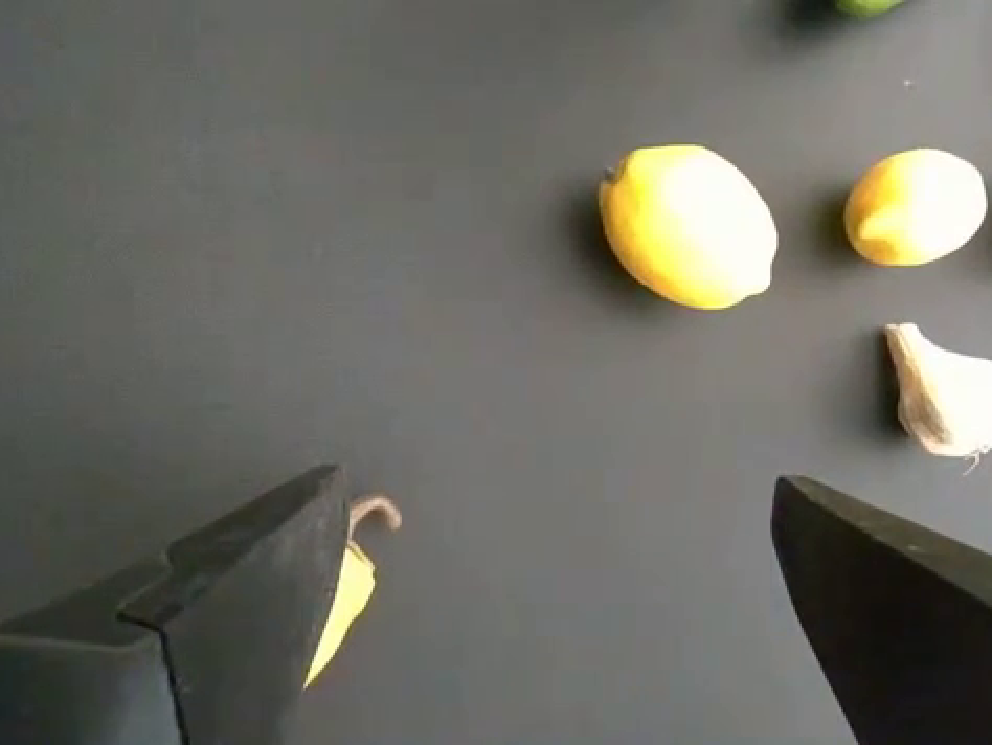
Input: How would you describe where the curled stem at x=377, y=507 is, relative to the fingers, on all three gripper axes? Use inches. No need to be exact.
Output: left 2, down 2, forward 3
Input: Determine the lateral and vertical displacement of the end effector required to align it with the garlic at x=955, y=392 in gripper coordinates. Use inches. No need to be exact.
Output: right 7, down 2
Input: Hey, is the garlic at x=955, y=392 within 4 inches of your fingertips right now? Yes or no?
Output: No
